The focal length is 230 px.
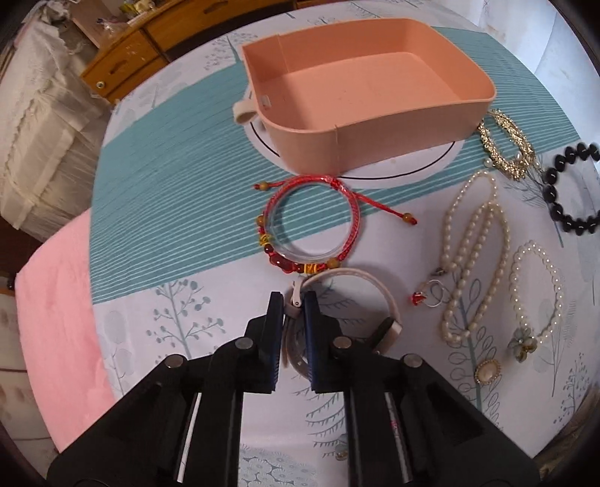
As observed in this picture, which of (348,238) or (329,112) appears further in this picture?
(329,112)

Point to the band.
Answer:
(351,304)

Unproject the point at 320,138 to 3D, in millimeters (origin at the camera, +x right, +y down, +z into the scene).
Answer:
(13, -49, 108)

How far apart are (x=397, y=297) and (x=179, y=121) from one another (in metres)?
0.255

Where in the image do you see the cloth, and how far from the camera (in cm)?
[150, 323], 15.2 cm

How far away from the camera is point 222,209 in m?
0.160

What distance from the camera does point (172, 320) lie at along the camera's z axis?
0.487 feet

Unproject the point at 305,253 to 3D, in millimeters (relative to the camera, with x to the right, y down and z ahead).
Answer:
(7, 11, 140)

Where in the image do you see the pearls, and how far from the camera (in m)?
(471, 255), 0.115 m

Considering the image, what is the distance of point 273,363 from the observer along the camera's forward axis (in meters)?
0.071

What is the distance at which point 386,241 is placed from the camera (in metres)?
0.131

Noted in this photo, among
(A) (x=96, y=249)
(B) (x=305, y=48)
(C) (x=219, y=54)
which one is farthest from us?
(C) (x=219, y=54)

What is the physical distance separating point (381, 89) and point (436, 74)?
7.2 cm

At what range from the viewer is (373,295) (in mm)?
125

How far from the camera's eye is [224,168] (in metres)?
0.170

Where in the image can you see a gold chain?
(506, 150)

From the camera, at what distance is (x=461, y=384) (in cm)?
9.5

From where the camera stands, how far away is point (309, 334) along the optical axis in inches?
3.33

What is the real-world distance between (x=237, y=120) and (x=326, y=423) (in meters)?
0.216

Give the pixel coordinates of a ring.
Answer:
(431, 296)

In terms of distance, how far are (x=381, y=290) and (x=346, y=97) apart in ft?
0.495

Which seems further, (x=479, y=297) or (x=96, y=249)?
(x=96, y=249)

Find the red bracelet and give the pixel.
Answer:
[313,220]
